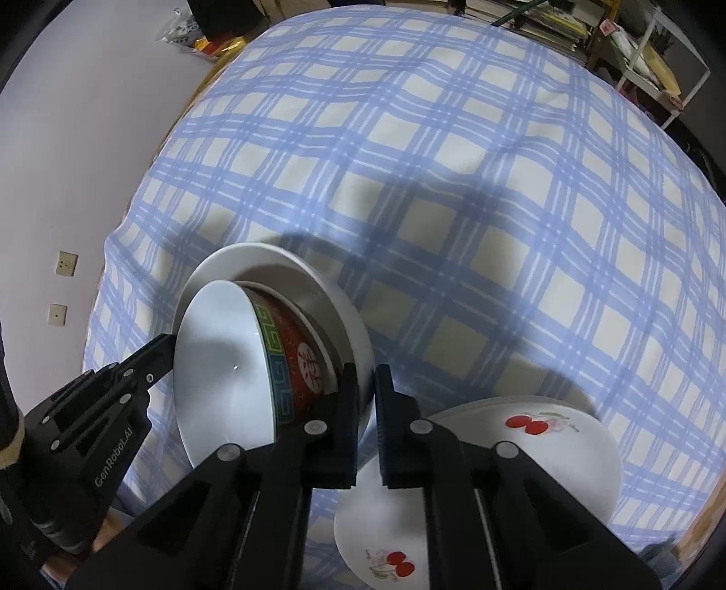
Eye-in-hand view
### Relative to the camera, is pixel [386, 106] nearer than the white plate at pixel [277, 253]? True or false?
false

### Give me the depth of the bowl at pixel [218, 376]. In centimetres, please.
14.6 centimetres

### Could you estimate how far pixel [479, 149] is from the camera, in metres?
0.157 metres

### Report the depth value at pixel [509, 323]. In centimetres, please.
14.4 centimetres

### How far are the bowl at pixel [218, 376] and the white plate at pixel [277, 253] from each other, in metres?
0.083 metres

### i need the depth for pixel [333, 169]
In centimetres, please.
17.3 centimetres

